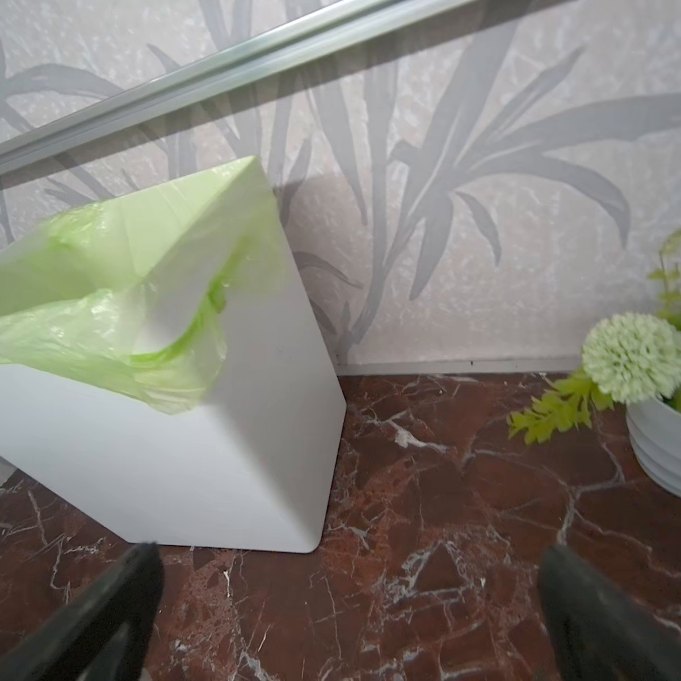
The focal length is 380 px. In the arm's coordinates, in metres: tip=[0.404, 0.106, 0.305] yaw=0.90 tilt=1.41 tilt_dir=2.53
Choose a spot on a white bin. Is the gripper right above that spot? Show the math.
White bin: pixel (109, 441)
Spot straight below the gripper: below the image
Error right in the image ~ -0.205 m
Error up in the image ~ 0.145 m
Image right, in the arm's axes = (cos(yaw), sin(yaw)) = (cos(0.90), sin(0.90)) = (0.622, 0.783)
Image up, in the arm's axes = (-sin(yaw), cos(yaw)) = (-0.783, 0.622)
Move = error right * image right + error up * image up = -0.205 * (0.622, 0.783) + 0.145 * (-0.783, 0.622) = (-0.241, -0.070) m
Goal = tip + move = (0.404, 0.106) + (-0.241, -0.070) = (0.163, 0.036) m
Length of the move = sqrt((-0.241)**2 + (-0.070)**2) = 0.251 m
Lined up (within 0.02 m)? 0.251 >= 0.02, so no
